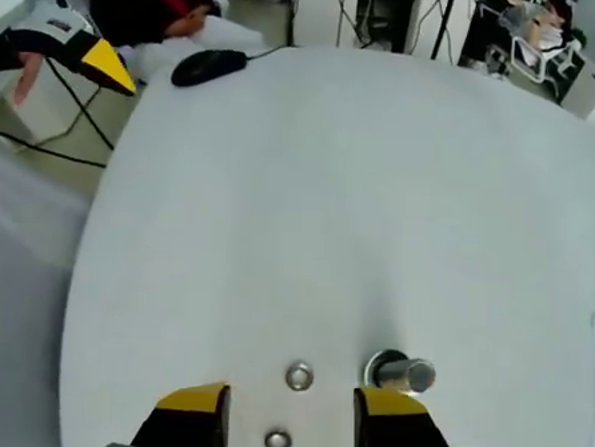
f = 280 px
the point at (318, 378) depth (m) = 0.17
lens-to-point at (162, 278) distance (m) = 0.21
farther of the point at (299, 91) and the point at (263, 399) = point at (299, 91)
